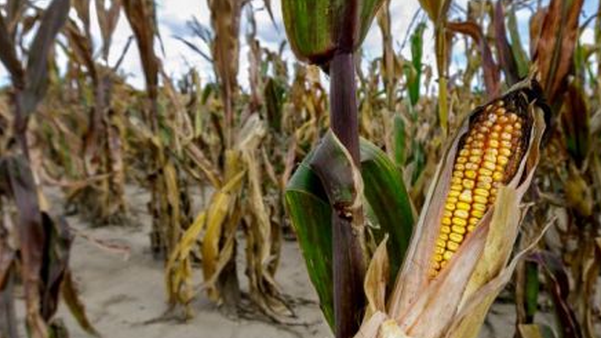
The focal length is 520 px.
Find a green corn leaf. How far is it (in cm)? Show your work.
Location: (319, 217)
Endpoints: (305, 260), (396, 167)
Size in the image = √((396 − 305)² + (260 − 167)²) = 130 px
Real size ≈ 10.0 cm
Distance from the camera = focal length × real size / size in the image = 520 × 10.0 / 130 = 40.0 cm
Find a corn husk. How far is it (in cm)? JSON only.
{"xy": [410, 330], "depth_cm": 32.9}
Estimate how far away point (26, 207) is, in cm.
66.5
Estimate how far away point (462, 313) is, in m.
0.333
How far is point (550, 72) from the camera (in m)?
0.597
